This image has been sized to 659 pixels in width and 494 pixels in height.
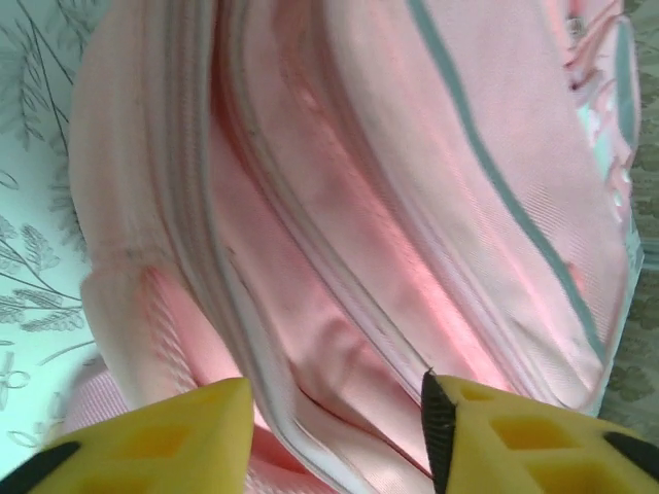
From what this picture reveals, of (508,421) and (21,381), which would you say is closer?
(508,421)

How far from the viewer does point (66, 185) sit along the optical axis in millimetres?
150

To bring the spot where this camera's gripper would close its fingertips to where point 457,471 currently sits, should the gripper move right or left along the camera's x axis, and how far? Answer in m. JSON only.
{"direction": "right", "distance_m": 0.021}

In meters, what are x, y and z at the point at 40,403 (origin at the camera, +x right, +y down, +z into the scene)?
(-0.113, 0.060, 0.153)

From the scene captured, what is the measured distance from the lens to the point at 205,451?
0.208 feet

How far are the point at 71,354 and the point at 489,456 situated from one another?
16.2 centimetres

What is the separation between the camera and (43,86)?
0.14 meters

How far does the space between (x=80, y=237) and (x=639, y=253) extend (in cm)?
88.9

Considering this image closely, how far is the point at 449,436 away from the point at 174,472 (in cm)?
5.0

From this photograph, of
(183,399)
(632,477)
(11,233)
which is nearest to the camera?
(632,477)

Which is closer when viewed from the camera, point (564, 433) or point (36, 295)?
point (564, 433)

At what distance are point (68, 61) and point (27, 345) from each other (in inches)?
4.19

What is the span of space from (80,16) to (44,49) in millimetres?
18

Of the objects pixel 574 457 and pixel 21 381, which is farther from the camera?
pixel 21 381

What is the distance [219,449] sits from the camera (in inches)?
2.79

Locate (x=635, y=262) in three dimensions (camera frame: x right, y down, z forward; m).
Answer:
(0.551, 0.028, 0.723)

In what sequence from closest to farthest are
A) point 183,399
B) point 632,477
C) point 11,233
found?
point 632,477, point 183,399, point 11,233

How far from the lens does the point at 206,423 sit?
69 mm

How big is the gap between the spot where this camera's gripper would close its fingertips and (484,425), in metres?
0.04

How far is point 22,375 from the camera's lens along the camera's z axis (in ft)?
0.49

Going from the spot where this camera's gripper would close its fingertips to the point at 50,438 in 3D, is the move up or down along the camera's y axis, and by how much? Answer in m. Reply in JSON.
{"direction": "down", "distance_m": 0.041}

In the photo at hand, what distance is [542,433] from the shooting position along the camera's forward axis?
0.07m

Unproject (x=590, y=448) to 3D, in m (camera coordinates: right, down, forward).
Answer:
(0.039, 0.030, 0.060)

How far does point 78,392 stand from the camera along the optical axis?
0.16 metres

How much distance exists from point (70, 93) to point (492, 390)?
169mm

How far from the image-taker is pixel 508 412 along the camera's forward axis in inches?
2.82

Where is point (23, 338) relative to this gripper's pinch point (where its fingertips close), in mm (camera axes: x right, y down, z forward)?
(-117, -1, 53)
